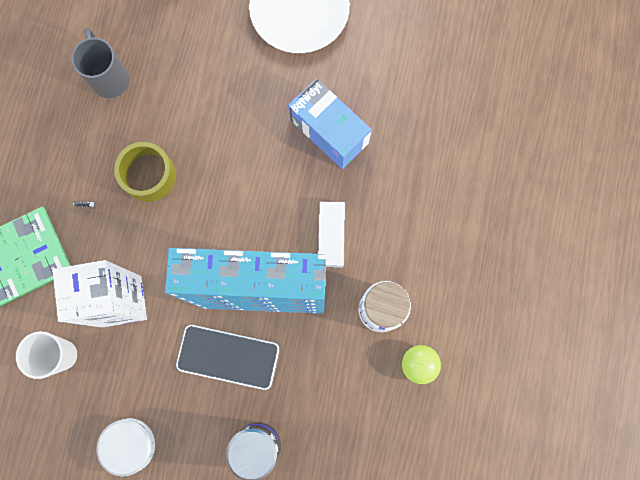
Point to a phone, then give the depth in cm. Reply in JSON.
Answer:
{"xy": [228, 357], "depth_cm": 111.7}

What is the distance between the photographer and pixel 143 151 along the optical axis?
1163 mm

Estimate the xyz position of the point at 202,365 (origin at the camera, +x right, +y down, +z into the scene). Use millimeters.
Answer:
(-191, 204, 1115)

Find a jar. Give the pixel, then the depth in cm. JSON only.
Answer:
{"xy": [384, 306], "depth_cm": 101.8}

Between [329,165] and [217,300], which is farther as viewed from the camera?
[329,165]

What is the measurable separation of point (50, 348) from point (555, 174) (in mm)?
895

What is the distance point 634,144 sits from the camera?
3.880 feet

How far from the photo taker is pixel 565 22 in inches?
48.08

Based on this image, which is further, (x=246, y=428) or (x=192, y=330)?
(x=192, y=330)

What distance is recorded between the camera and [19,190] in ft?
3.851

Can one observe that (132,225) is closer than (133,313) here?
No

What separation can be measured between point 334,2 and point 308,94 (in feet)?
0.693

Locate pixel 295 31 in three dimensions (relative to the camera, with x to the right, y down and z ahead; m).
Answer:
(-0.043, -0.370, 1.216)

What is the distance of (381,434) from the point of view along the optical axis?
1103 millimetres

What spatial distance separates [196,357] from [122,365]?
123mm

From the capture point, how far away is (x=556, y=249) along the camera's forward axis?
1152 mm

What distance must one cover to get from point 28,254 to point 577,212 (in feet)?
3.041

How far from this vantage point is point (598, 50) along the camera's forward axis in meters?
1.212

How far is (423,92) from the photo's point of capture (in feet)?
3.938
